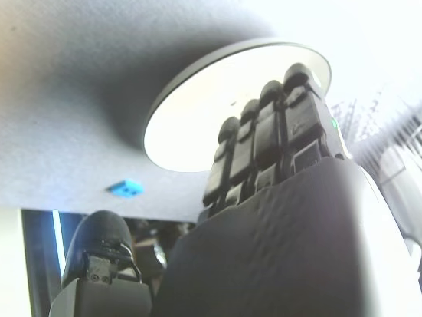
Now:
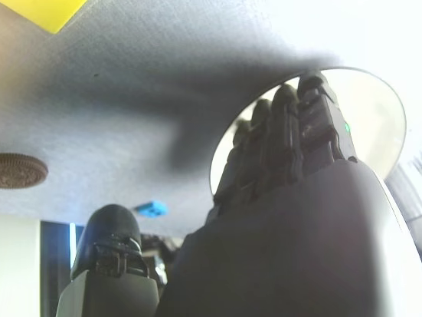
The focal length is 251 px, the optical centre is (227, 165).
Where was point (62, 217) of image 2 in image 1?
[31, 203]
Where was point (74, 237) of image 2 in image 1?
[59, 226]
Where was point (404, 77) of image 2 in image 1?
[364, 21]
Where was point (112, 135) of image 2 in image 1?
[54, 103]
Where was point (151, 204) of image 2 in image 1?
[124, 183]
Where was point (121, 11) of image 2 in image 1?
out of view
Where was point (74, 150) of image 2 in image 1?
[18, 123]
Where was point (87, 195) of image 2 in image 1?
[50, 176]
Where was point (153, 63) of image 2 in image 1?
[75, 10]
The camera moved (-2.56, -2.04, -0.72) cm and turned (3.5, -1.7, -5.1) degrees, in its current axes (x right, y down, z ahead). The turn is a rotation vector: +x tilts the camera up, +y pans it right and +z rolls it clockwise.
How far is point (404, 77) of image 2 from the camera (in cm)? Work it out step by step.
In image 1: (364, 21)
Lens distortion: small
With the camera's turn undone = (364, 21) rotated by (-3.5, 1.7, 5.1) degrees = (381, 51)
Shift in y = 51 - 77 = -26 px
Pixels from centre = 51 - 165 = -114 px
Depth = (focal length * move down - pixels from centre * move ahead) / shift = (251 * (-2.04) - (-114) * (-0.72)) / (-26) = (-512.04 - 82.08) / (-26) = -594.12 / (-26) = 22.9 cm
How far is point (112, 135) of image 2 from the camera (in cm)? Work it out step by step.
In image 1: (54, 103)
Lens distortion: small
With the camera's turn undone = (54, 103) rotated by (-3.5, 1.7, 5.1) degrees = (72, 106)
Shift in x = 72 - 112 = -40 px
Pixels from centre = 72 - 227 = -155 px
Depth = (focal length * move right - pixels from centre * move ahead) / shift = (251 * (-2.56) - (-155) * (-0.72)) / (-40) = (-642.56 - 111.6) / (-40) = -754.16 / (-40) = 18.9 cm
